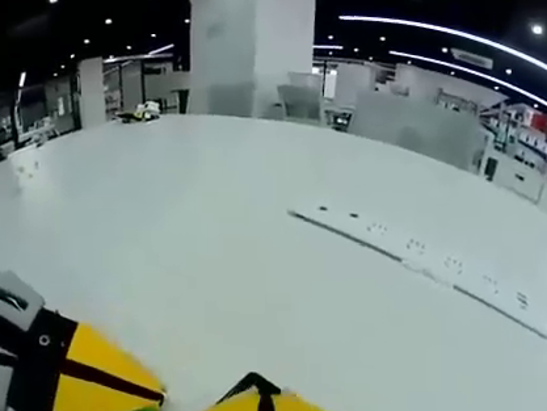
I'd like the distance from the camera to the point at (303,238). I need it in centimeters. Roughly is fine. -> Looking through the camera, the point at (303,238) is about 25 cm away.
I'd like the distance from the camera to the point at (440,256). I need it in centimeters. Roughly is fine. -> Looking through the camera, the point at (440,256) is about 24 cm away.
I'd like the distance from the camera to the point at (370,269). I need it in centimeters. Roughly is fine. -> Looking through the camera, the point at (370,269) is about 21 cm away.
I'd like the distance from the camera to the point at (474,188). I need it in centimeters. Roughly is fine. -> Looking through the camera, the point at (474,188) is about 51 cm away.
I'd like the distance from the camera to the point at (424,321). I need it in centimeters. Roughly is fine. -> Looking through the camera, the point at (424,321) is about 16 cm away.
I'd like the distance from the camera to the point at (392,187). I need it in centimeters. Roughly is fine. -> Looking through the camera, the point at (392,187) is about 41 cm away.
